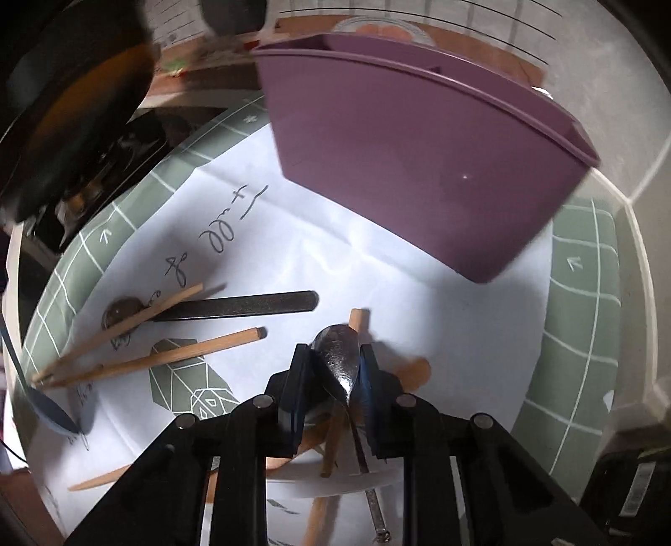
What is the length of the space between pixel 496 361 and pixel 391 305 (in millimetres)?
72

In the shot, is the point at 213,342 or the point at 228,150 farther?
the point at 228,150

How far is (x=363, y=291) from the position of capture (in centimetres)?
14.5

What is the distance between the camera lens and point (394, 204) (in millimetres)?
140

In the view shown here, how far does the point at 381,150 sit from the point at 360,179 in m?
0.028

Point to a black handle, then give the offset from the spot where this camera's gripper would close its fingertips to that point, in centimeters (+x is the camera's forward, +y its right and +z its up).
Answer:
(239,305), offset (1.3, -5.6, 2.5)

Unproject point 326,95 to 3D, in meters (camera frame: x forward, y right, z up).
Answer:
(0.104, -0.004, 0.094)

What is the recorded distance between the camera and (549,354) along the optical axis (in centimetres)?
11.9

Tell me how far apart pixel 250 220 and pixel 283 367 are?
103 mm

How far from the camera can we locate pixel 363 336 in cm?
13.3

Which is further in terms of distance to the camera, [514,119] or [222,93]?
[222,93]

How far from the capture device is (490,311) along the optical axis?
5.37 inches

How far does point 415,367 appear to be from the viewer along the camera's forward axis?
122mm

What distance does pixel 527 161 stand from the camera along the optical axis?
7.0 cm

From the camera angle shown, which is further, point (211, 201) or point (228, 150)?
point (228, 150)

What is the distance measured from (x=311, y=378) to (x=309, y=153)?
0.132m

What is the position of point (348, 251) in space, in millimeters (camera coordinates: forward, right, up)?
(157, 8, 21)

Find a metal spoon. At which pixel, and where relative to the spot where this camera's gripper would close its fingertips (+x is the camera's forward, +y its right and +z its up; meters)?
(339, 357), offset (-0.015, 0.001, 0.004)

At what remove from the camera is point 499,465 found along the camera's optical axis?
4.6 cm
